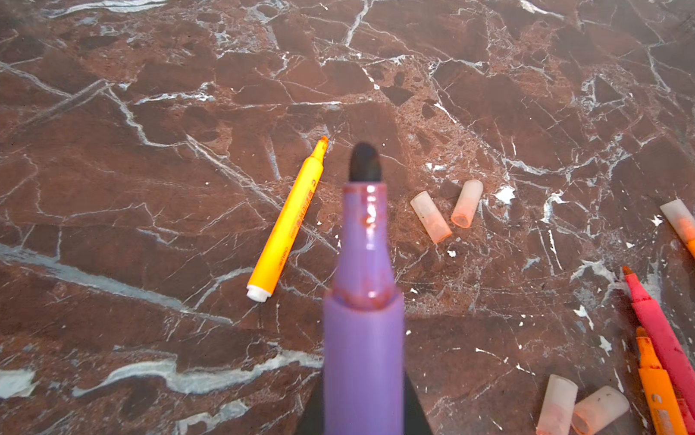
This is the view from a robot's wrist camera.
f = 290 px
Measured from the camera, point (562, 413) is 17.4 centimeters away.
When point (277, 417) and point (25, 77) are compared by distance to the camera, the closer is point (277, 417).
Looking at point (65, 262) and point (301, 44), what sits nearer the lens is point (65, 262).
